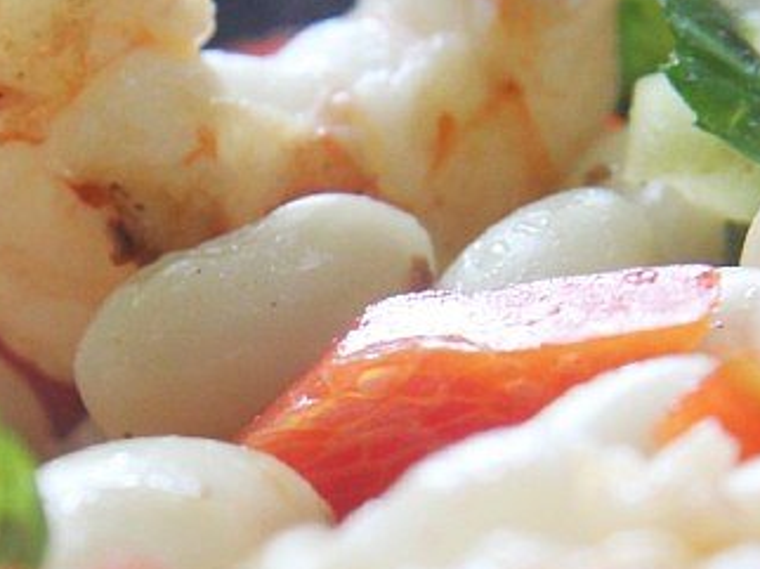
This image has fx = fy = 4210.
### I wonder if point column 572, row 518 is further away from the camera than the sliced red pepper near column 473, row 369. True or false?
false

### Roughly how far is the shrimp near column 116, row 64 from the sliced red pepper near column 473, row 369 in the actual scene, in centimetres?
3

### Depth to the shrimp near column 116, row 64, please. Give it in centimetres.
25

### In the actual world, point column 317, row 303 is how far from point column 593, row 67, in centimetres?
3

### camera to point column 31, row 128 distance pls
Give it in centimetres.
25

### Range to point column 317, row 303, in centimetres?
24

